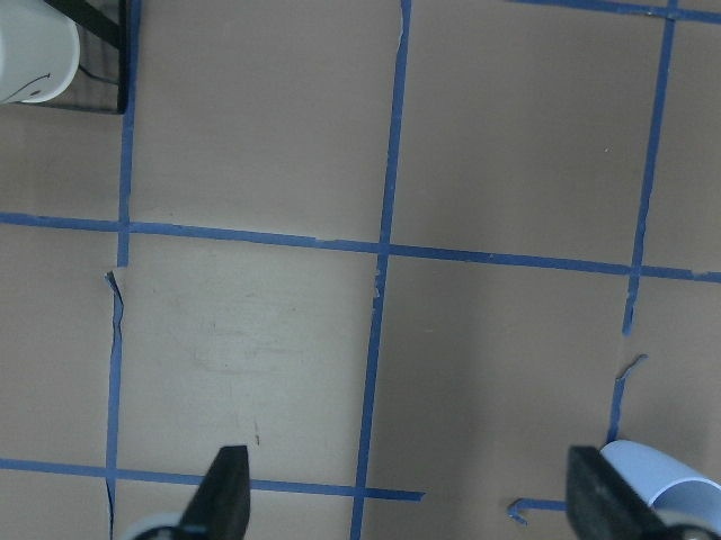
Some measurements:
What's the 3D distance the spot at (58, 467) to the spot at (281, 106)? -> around 16 in
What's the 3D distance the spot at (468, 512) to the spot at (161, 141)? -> around 18 in
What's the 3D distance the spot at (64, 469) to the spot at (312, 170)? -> around 15 in
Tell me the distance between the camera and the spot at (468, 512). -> around 20 in
